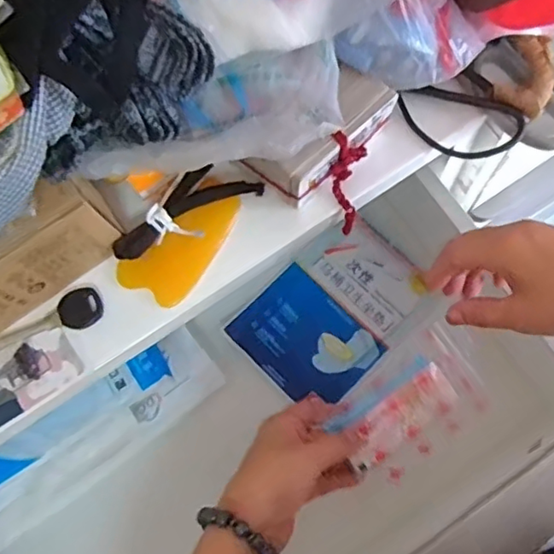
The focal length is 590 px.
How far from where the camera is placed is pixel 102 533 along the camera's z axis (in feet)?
1.929

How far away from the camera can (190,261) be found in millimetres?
409

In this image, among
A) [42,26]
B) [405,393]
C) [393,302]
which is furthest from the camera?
[393,302]

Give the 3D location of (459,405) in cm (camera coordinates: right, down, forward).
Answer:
(14.4, 10.1, 44.6)

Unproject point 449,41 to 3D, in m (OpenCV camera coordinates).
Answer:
(0.104, -0.141, 0.352)

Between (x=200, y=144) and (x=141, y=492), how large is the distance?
447 mm

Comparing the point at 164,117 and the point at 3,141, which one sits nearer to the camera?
the point at 3,141

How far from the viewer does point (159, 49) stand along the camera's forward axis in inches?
12.16

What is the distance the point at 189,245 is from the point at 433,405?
21.8 centimetres

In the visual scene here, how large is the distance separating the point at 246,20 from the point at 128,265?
0.564 feet

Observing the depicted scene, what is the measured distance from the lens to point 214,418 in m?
0.739

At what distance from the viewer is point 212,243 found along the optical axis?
412mm

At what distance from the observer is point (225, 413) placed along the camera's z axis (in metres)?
0.751

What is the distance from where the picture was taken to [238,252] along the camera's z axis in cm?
41.8

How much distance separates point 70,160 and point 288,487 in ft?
0.786

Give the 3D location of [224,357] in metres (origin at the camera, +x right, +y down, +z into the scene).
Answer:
(-0.048, 0.076, 0.555)

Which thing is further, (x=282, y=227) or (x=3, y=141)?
(x=282, y=227)

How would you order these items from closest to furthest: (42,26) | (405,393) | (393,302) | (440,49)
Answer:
(42,26)
(440,49)
(405,393)
(393,302)

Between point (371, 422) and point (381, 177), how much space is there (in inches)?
7.18

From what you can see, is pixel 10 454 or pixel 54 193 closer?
pixel 54 193

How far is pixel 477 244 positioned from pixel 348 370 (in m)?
0.207

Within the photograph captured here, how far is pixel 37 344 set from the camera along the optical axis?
39.7 cm

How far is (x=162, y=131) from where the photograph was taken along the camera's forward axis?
31.8 centimetres
